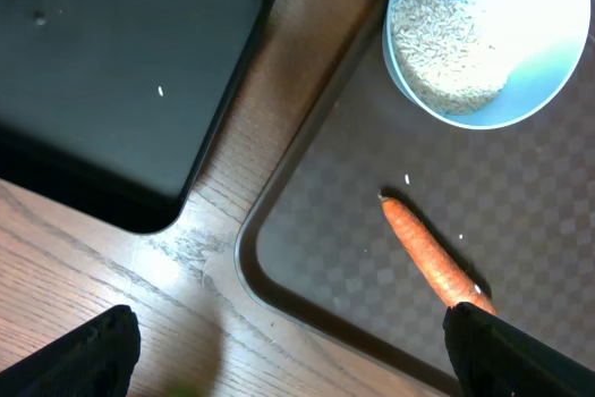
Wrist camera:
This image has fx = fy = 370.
tool-frame move to the rice (centimetres)	11 to the right, then 4 up, then 18 forward
closer to fingertips, the carrot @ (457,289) vs the matte black tray @ (527,191)	carrot
